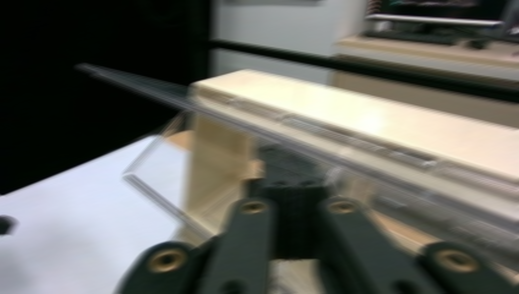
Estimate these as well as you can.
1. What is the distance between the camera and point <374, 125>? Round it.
16 cm.
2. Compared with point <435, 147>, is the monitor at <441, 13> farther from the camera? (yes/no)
Yes.
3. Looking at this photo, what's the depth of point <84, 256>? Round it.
36 cm.
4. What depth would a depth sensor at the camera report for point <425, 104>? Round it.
111 cm.
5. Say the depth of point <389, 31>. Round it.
140 cm.
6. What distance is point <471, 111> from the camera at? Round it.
103 cm.
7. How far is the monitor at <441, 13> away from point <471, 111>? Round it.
55 cm.
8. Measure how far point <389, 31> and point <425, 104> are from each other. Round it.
52 cm.
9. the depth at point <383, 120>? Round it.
16 cm.
